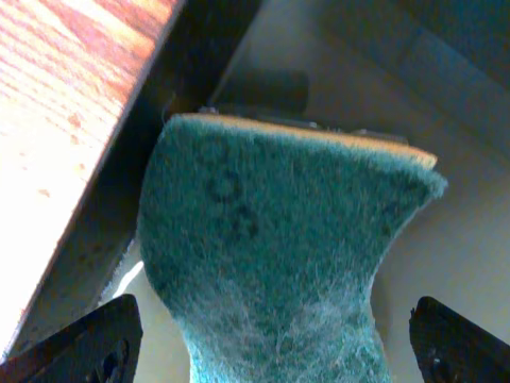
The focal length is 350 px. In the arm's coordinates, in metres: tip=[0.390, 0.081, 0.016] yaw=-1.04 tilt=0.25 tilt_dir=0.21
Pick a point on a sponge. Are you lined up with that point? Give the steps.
Sponge: at (279, 203)
Going straight down, the gripper lands at: (273, 314)
Error right in the image ≈ 0.001 m
Error up in the image ≈ 0.033 m
Image right, in the arm's axes = (cos(yaw), sin(yaw)) = (cos(-1.04), sin(-1.04)) = (0.506, -0.862)
Image up, in the arm's axes = (-sin(yaw), cos(yaw)) = (0.862, 0.506)
Move = error right × image right + error up × image up = 0.001 × (0.506, -0.862) + 0.033 × (0.862, 0.506) = (0.029, 0.016) m
New position = tip + move = (0.390, 0.081) + (0.029, 0.016) = (0.419, 0.097) m
Distance to move = √(0.029² + 0.016²) = 0.033 m
Lined up (within 0.02 m)? 0.033 ≥ 0.02, so no
